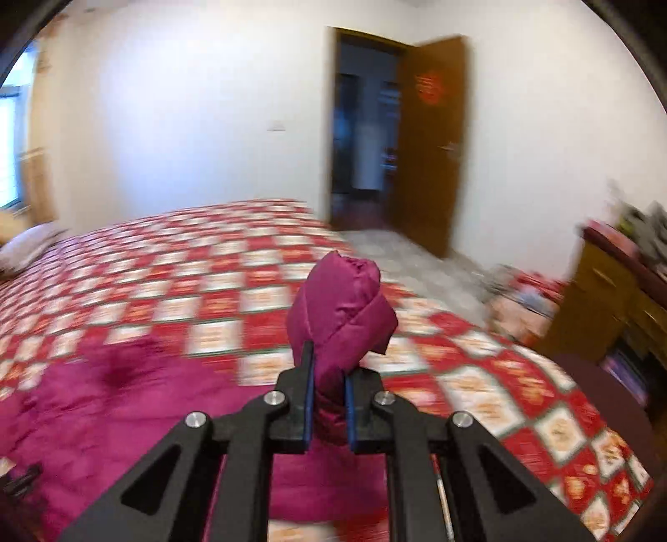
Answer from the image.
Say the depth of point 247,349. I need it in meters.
0.396 meters
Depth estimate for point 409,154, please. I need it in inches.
83.8 inches
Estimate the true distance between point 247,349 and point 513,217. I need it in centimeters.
173.6 centimeters
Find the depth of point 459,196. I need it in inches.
70.3 inches
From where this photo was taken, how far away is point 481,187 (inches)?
60.9 inches
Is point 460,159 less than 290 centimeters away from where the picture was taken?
yes
